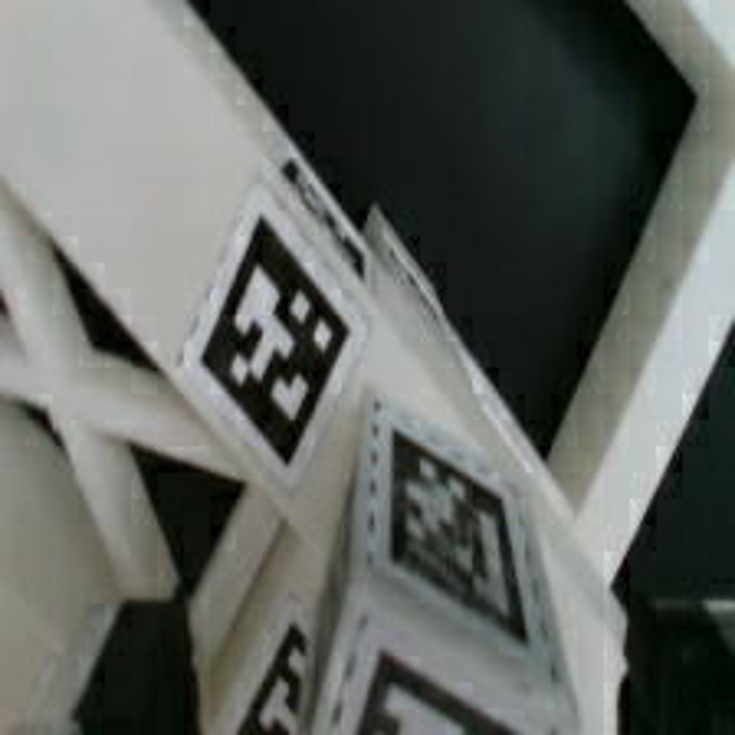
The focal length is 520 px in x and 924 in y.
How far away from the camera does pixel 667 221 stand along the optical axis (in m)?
0.186

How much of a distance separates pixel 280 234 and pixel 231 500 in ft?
0.421

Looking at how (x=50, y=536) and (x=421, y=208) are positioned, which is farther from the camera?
(x=421, y=208)

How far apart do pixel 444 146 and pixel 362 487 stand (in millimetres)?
130

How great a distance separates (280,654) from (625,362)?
0.137m

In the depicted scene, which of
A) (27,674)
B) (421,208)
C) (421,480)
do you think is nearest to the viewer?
(421,480)

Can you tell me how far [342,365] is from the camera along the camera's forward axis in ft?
0.324

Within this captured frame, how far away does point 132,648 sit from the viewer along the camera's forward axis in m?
0.072

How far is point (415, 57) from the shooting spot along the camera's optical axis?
18.3cm

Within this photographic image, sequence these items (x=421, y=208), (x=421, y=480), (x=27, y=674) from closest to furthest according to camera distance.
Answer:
(x=421, y=480) < (x=27, y=674) < (x=421, y=208)

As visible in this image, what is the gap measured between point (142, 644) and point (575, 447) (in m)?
0.164

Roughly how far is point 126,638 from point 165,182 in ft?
0.145

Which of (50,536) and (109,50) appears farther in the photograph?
(50,536)

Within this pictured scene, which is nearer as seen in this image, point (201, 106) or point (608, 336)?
point (201, 106)

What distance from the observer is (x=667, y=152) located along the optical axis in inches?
7.58

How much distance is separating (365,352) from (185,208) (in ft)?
0.117

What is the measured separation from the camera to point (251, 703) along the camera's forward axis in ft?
0.363

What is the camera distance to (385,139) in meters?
0.188

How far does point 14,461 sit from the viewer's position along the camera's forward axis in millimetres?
115

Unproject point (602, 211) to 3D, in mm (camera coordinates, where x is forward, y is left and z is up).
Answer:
(196, -86, 32)

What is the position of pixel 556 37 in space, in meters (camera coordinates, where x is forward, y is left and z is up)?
(0.184, -0.065, 0.064)

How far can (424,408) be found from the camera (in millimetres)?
100

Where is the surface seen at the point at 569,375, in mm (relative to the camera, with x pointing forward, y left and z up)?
(206, -78, -3)
